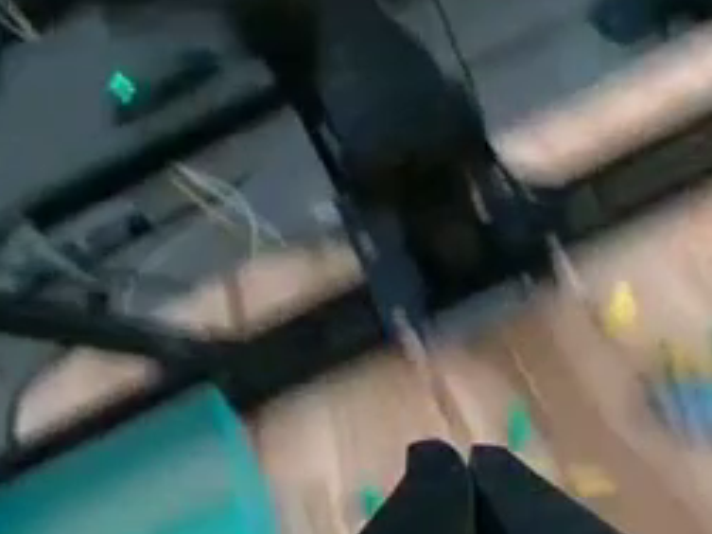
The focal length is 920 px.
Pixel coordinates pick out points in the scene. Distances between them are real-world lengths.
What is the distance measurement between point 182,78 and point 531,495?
92.3 centimetres

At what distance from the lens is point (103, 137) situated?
96.6cm

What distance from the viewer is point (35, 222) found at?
0.960 metres

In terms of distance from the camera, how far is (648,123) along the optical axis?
2.166 feet

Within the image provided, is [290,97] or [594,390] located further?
[290,97]

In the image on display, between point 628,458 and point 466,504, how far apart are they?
0.390 meters

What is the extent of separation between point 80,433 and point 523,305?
1.044 feet

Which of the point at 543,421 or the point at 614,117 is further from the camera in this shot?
the point at 614,117

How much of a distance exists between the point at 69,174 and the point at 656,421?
673mm

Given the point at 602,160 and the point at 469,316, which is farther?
the point at 602,160

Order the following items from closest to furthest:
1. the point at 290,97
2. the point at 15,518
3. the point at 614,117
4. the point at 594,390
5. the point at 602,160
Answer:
the point at 594,390, the point at 15,518, the point at 602,160, the point at 614,117, the point at 290,97

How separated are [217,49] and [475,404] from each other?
1.959 ft

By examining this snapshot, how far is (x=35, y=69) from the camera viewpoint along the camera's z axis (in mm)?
1293

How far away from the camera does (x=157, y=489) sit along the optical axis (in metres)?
0.546

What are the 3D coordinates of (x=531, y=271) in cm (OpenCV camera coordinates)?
(11.3, 0.3, 58.5)

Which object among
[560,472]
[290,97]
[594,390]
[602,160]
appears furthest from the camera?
[290,97]

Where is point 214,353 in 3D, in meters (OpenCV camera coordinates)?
(-0.089, 0.055, 0.580)

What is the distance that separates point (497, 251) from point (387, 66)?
5.53 inches

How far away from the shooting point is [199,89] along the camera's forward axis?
0.953 meters

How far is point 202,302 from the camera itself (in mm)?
748

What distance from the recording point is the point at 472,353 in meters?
0.559

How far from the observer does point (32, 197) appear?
37.08 inches

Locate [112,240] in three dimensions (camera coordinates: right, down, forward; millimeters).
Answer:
(-810, -85, 3108)
